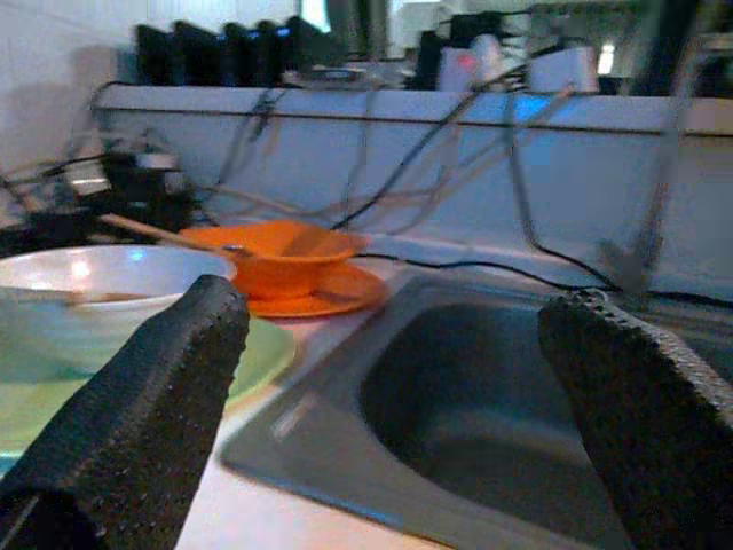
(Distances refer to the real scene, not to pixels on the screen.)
Quick check: how far is the spot at pixel (369, 154) from the spot at pixel (728, 42)? A rough figure will do.
That's roughly 40 cm.
For the spot at pixel (728, 42) and the spot at pixel (71, 55), which is farther from the camera?
The farther one is the spot at pixel (71, 55).
I'm trying to figure out if the spot at pixel (412, 350) or the spot at pixel (449, 284) is closer to the camera. Which?
The spot at pixel (412, 350).
quick q: the spot at pixel (227, 274) under 20 cm from the cam?
no
